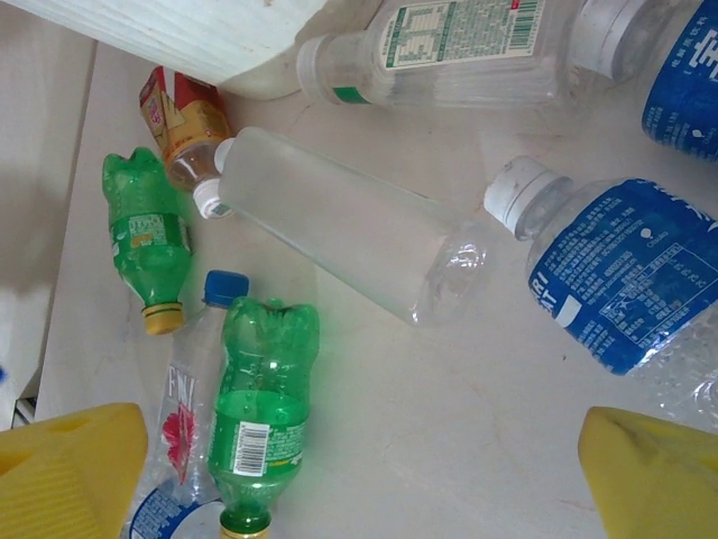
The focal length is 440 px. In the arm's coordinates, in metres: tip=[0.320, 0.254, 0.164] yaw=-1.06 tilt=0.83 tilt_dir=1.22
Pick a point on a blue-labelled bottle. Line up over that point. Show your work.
Blue-labelled bottle: pixel (623, 286)
Going straight down, the gripper lands at: (540, 370)
Gap right in the image ≈ 0.042 m
Gap up in the image ≈ 0.035 m
Image right, in the arm's axes = (cos(yaw), sin(yaw)) = (cos(-1.06), sin(-1.06)) = (0.489, -0.872)
Image up, in the arm's axes = (-sin(yaw), cos(yaw)) = (0.872, 0.489)
Move = gap right × image right + gap up × image up = 0.042 × (0.489, -0.872) + 0.035 × (0.872, 0.489) = (0.051, -0.020) m
Target = tip + move = (0.320, 0.254) + (0.051, -0.020) = (0.371, 0.234) m
Length of the move = √(0.051² + (-0.020)²) = 0.055 m
Lined up before moving (within 0.02 m)? 0.055 ≥ 0.02, so no
